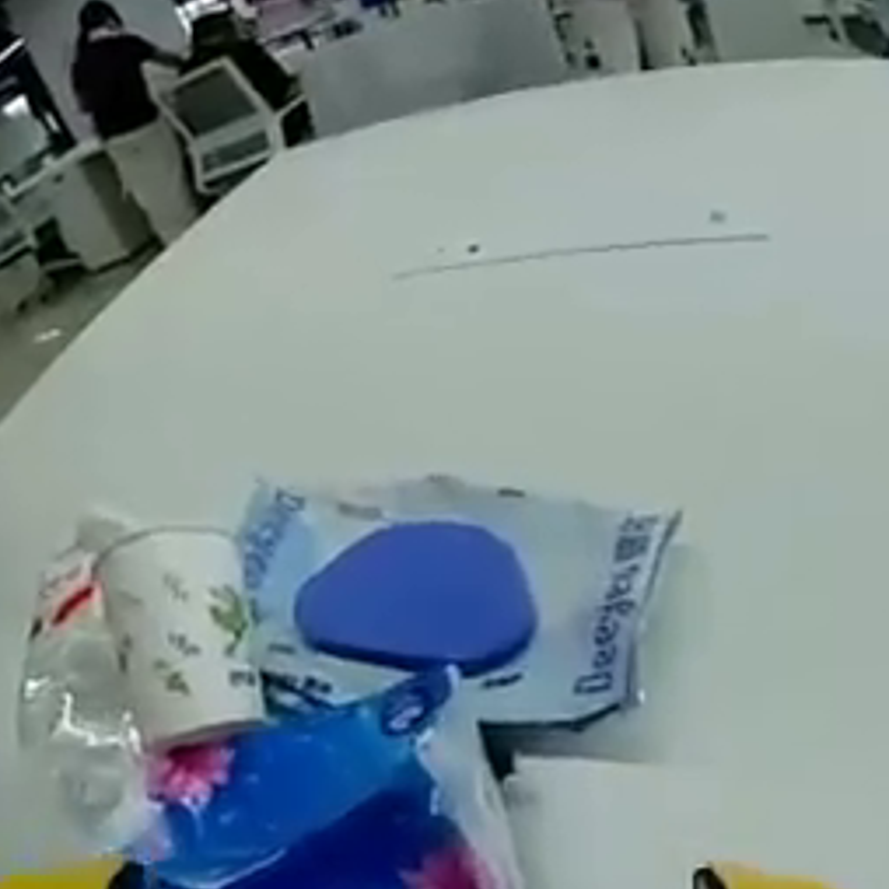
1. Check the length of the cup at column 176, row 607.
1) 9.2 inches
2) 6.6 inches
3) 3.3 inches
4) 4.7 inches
3)
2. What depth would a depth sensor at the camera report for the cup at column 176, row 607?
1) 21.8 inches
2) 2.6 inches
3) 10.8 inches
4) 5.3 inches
3)
